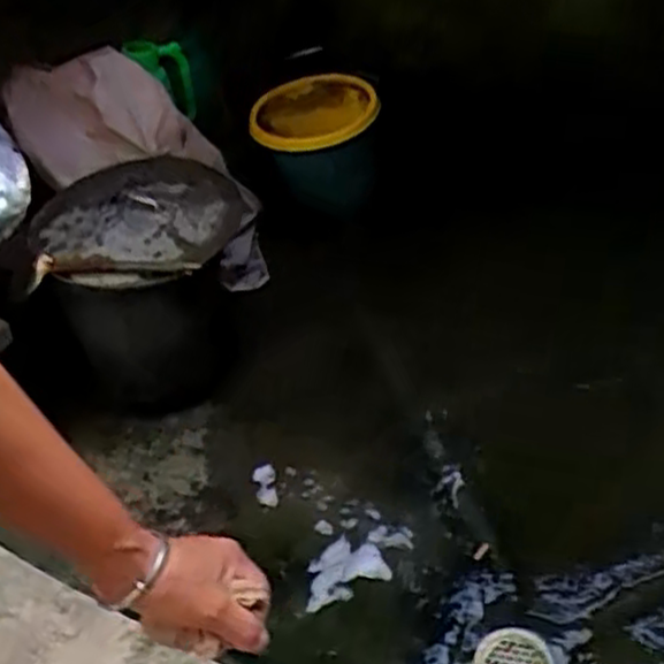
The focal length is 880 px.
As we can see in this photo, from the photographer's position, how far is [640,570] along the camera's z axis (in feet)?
4.493

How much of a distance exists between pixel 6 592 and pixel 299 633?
435 mm

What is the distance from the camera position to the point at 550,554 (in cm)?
157.8

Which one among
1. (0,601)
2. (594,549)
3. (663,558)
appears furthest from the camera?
(594,549)

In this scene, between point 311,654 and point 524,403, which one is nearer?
point 311,654

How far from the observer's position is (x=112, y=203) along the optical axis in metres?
1.637

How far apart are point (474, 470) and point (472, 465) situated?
0.035ft

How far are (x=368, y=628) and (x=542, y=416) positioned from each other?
468mm

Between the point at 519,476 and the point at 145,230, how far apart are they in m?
0.802

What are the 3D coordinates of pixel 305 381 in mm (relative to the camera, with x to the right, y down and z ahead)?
(-52, 98, 1736)

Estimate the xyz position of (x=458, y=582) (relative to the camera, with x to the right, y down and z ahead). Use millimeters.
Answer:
(200, 397, 1381)

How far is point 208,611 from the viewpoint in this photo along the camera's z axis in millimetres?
550

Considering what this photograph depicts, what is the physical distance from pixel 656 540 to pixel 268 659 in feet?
2.110

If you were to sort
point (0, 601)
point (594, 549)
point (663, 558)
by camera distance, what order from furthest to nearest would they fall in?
point (594, 549) → point (663, 558) → point (0, 601)

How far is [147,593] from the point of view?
1.767 feet

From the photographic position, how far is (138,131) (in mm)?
1879

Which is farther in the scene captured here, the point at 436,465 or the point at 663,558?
the point at 436,465

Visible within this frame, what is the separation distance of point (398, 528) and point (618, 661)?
405 millimetres

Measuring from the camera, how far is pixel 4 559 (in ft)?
4.282

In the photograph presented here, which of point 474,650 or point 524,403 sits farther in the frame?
point 524,403

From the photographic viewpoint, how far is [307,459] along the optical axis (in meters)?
1.627

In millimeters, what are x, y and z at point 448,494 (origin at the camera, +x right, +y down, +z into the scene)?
(201, 281, 1516)

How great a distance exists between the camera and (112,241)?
5.162ft
